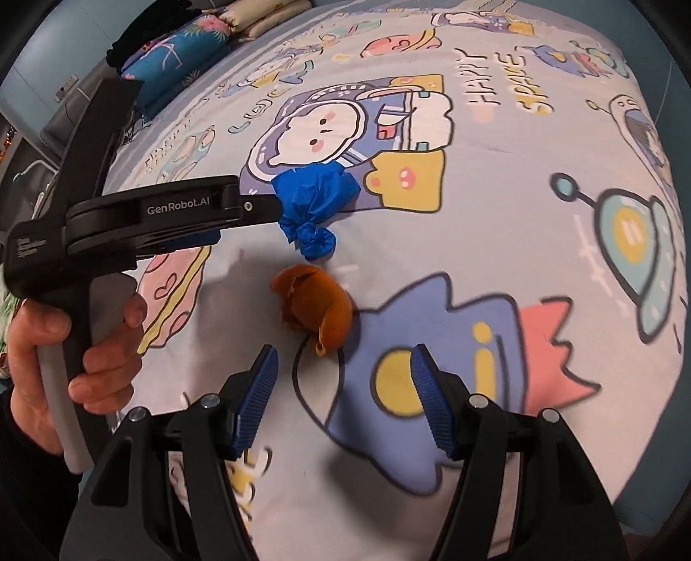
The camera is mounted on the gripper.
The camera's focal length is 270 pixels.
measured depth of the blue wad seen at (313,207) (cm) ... 20.5
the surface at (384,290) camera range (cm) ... 18.4
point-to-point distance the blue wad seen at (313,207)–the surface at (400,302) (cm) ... 10.1
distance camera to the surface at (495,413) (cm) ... 6.8
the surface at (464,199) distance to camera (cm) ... 18.8
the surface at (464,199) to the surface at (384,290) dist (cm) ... 9.7
